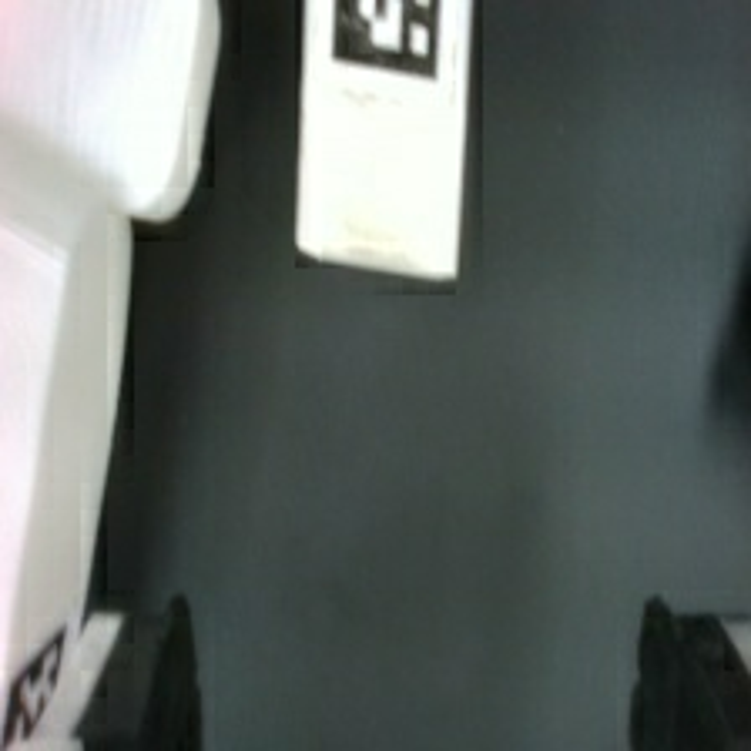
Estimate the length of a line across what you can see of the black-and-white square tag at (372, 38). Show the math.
True span ≈ 1.9 cm
Edges: (336, 38), (437, 38)
Apparent span = 437 - 336 = 101 px
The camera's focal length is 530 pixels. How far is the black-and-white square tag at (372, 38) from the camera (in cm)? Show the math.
Distance = focal length × true span / apparent span = 530 × 1.9 / 101 = 10.0 cm
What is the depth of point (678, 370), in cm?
13.1
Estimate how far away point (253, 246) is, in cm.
12.9
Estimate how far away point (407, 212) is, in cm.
10.1
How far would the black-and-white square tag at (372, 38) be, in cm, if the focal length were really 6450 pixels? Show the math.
Distance = focal length × true span / apparent span = 6450 × 1.9 / 101 = 121.3 cm
